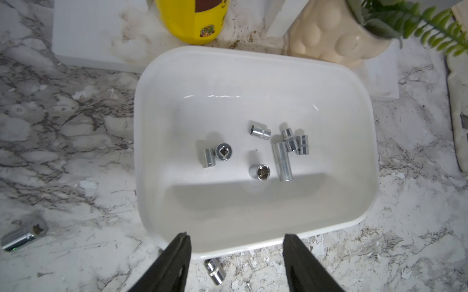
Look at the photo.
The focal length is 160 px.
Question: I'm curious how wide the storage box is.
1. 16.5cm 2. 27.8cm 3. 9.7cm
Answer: 1

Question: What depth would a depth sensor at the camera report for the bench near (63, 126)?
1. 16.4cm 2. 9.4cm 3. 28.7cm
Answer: 1

